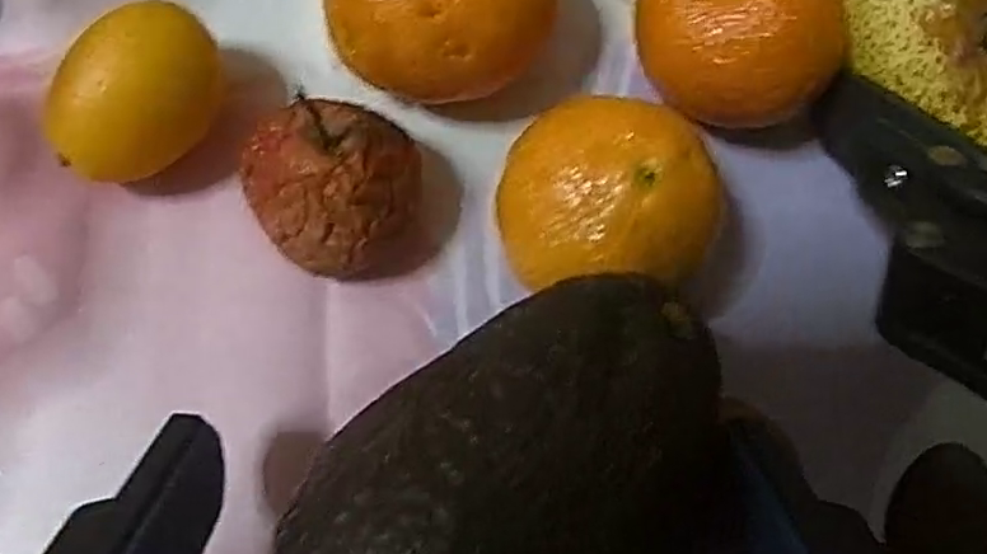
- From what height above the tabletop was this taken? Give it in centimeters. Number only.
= 14.6
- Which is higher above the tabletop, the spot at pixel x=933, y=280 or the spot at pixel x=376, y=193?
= spot at pixel x=933, y=280
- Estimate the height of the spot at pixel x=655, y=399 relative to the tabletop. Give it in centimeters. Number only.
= 4.8
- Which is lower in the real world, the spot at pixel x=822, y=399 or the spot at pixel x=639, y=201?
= spot at pixel x=822, y=399
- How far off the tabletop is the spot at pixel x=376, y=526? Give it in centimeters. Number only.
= 4.9
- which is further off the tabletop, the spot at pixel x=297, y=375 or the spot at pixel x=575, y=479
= spot at pixel x=575, y=479
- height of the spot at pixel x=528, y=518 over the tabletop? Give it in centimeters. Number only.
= 5.3
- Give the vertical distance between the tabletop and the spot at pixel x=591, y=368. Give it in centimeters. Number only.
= 4.8
